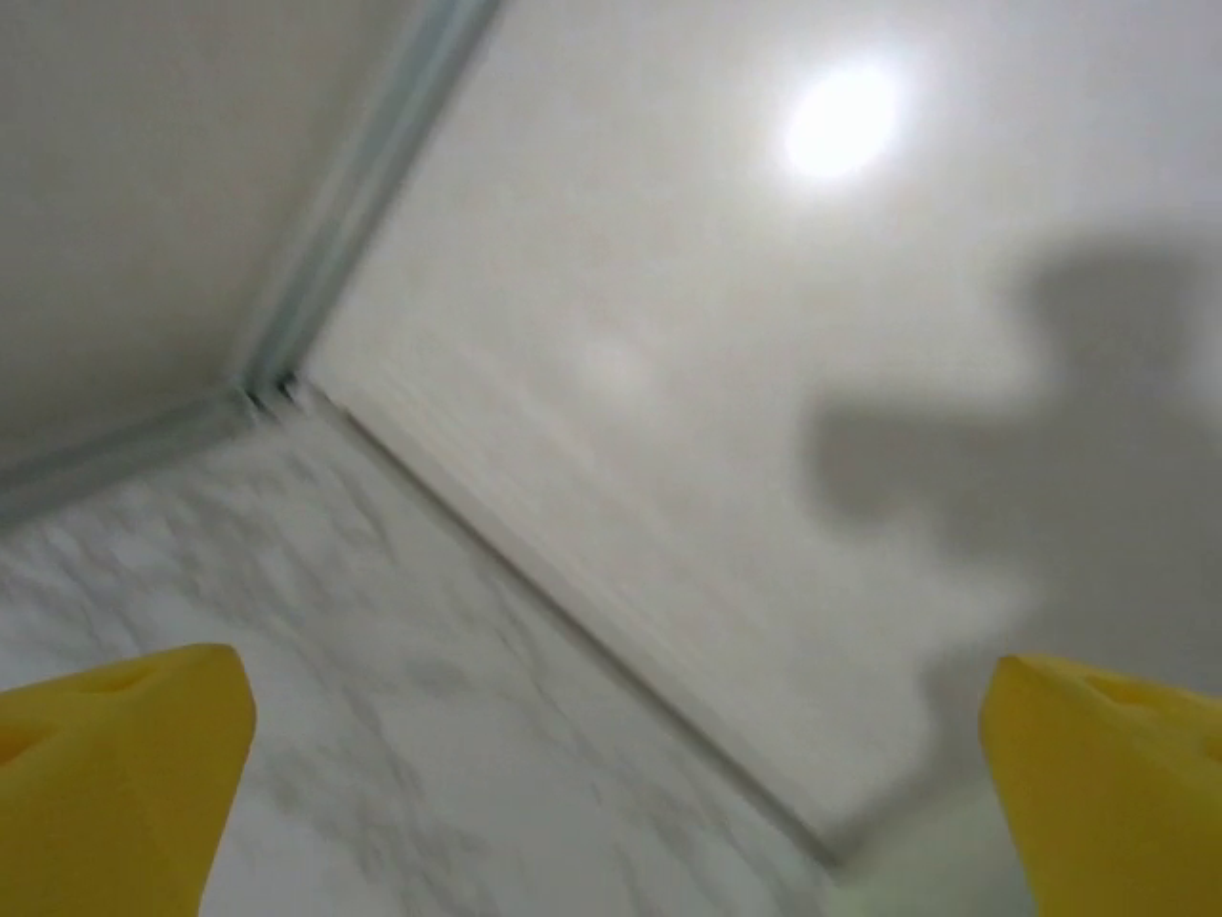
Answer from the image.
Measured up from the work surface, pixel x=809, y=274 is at 308 mm.
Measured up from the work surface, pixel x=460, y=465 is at 28 mm.
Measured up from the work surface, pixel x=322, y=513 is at 0 mm.
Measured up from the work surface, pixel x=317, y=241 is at 110 mm.
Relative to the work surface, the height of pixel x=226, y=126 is 189 mm.
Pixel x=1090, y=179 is 437 mm above the work surface.
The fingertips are 308 mm off the work surface.
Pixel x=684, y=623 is 58 mm above the work surface.
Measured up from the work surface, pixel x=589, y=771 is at 0 mm.
